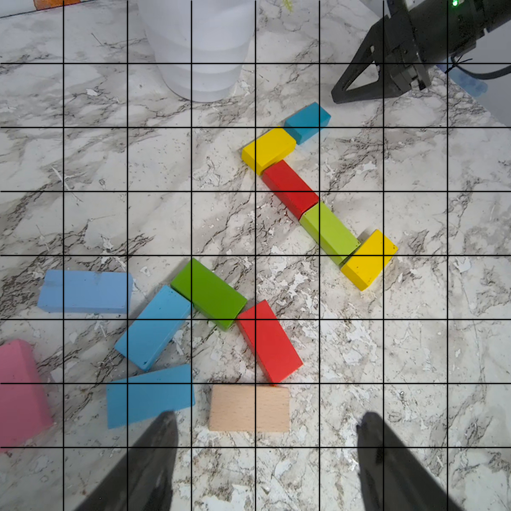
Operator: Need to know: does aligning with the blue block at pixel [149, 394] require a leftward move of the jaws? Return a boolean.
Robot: true
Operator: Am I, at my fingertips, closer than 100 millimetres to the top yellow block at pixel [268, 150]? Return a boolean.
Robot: false
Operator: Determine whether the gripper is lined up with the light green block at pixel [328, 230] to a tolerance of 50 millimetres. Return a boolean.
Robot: false
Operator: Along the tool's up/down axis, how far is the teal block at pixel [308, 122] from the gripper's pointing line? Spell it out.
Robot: up seventy-one millimetres
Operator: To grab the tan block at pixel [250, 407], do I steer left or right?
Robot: left
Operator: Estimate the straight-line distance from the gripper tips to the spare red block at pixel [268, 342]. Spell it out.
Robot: one hundred forty millimetres
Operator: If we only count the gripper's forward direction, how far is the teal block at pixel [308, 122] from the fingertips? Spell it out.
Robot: three hundred twenty-three millimetres
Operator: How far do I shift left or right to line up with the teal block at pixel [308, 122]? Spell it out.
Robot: right fifty-two millimetres
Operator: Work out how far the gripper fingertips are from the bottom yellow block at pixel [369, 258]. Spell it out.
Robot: two hundred twenty-eight millimetres
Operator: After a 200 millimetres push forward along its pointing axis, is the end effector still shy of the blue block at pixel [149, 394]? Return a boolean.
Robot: false
